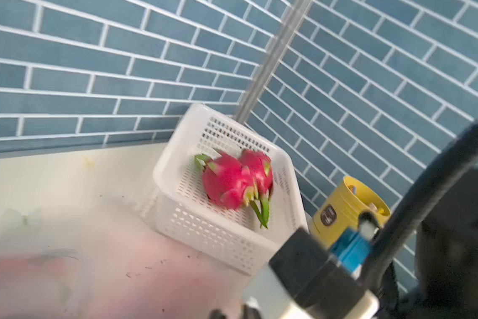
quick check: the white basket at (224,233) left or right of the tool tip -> left
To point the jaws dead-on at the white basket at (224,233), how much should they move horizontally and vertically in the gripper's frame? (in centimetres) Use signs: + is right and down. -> [-1.4, 19.6]
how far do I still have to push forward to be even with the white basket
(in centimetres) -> 25.4
